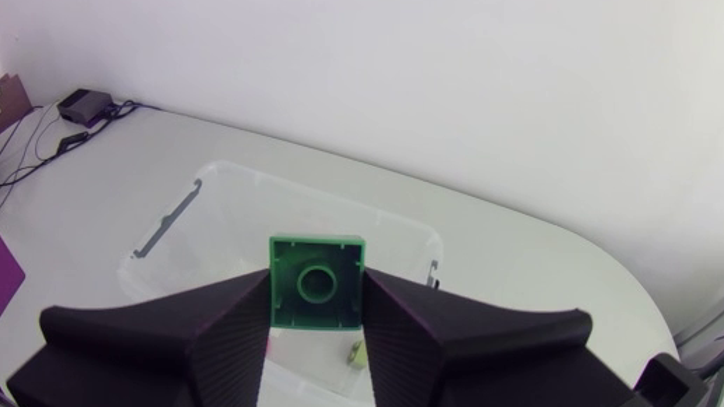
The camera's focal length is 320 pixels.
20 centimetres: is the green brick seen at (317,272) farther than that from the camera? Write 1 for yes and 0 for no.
0
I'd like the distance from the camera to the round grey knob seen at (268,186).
not in view
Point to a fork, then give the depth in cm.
no fork in this image
